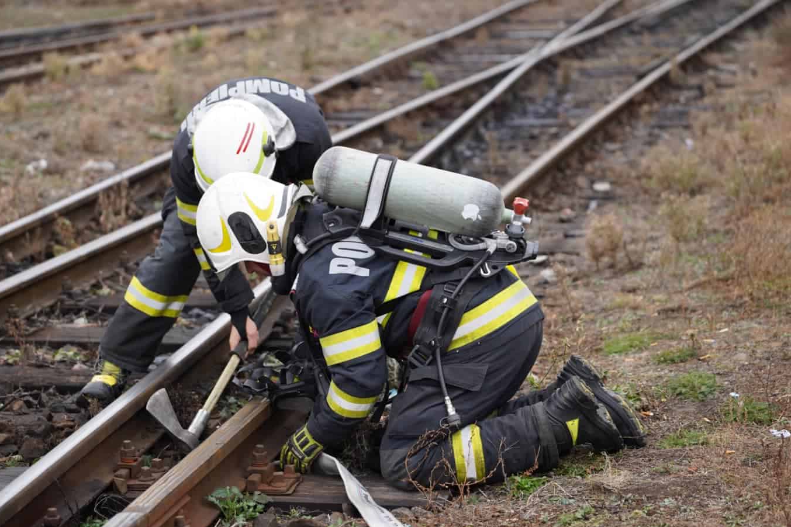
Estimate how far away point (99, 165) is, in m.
20.047
